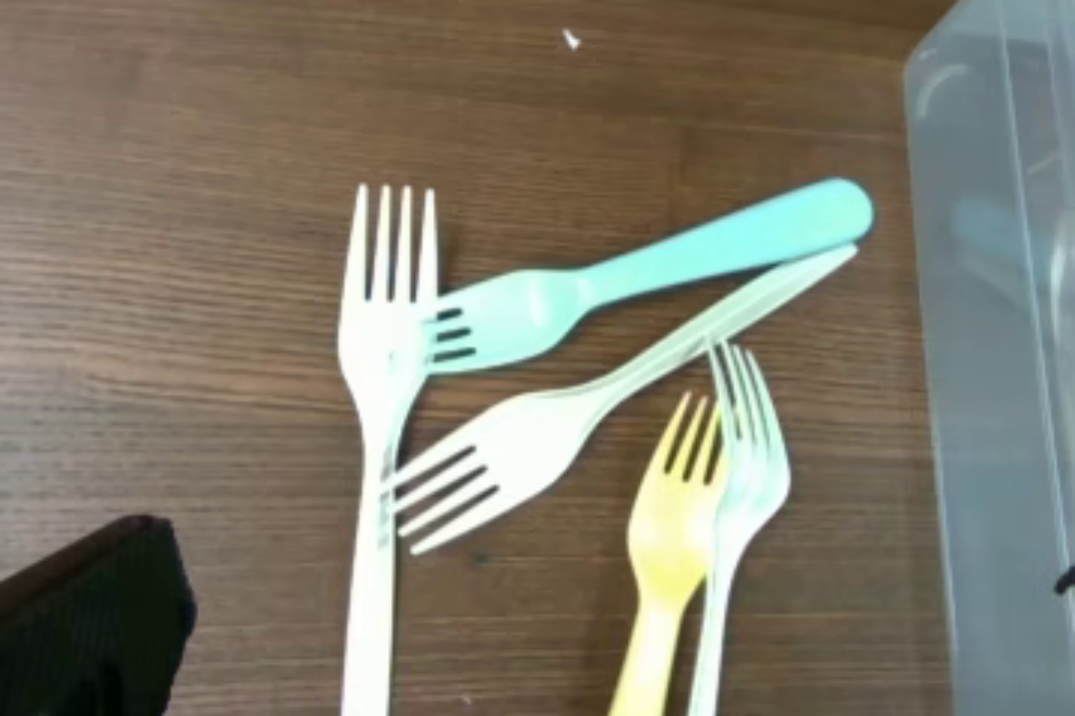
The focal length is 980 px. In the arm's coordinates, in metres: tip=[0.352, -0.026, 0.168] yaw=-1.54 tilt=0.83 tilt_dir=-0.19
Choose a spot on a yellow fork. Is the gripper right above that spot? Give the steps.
Yellow fork: pixel (672, 516)
Spot straight below the gripper: (484, 567)
Offset right in the picture ≈ 0.051 m
Offset up in the picture ≈ 0.014 m
Picture right, in the arm's axes = (cos(yaw), sin(yaw)) = (cos(-1.54), sin(-1.54)) = (0.031, -1.000)
Picture up, in the arm's axes = (-sin(yaw), cos(yaw)) = (1.000, 0.031)
Move = offset right × picture right + offset up × picture up = 0.051 × (0.031, -1.000) + 0.014 × (1.000, 0.031) = (0.016, -0.051) m
New position = tip + move = (0.352, -0.026) + (0.016, -0.051) = (0.368, -0.077) m
Distance to move = √(0.016² + (-0.051)²) = 0.053 m
Lined up (within 0.02 m)? 0.053 ≥ 0.02, so no
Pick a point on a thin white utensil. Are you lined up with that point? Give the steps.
Thin white utensil: pixel (501, 459)
Spot straight below the gripper: (484, 567)
Offset right in the picture ≈ 0.003 m
Offset up in the picture ≈ 0.028 m
Picture right, in the arm's axes = (cos(yaw), sin(yaw)) = (cos(-1.54), sin(-1.54)) = (0.031, -1.000)
Picture up, in the arm's axes = (-sin(yaw), cos(yaw)) = (1.000, 0.031)
Move = offset right × picture right + offset up × picture up = 0.003 × (0.031, -1.000) + 0.028 × (1.000, 0.031) = (0.028, -0.002) m
New position = tip + move = (0.352, -0.026) + (0.028, -0.002) = (0.380, -0.028) m
Distance to move = √(0.028² + (-0.002)²) = 0.028 m
Lined up (within 0.02 m)? 0.028 ≥ 0.02, so no
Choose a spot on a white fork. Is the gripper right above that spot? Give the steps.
White fork: pixel (381, 322)
Spot straight below the gripper: (484, 567)
Offset right in the picture ≈ -0.033 m
Offset up in the picture ≈ 0.065 m
Picture right, in the arm's axes = (cos(yaw), sin(yaw)) = (cos(-1.54), sin(-1.54)) = (0.031, -1.000)
Picture up, in the arm's axes = (-sin(yaw), cos(yaw)) = (1.000, 0.031)
Move = offset right × picture right + offset up × picture up = -0.033 × (0.031, -1.000) + 0.065 × (1.000, 0.031) = (0.064, 0.035) m
New position = tip + move = (0.352, -0.026) + (0.064, 0.035) = (0.416, 0.009) m
Distance to move = √(0.064² + 0.035²) = 0.073 m
Lined up (within 0.02 m)? 0.073 ≥ 0.02, so no
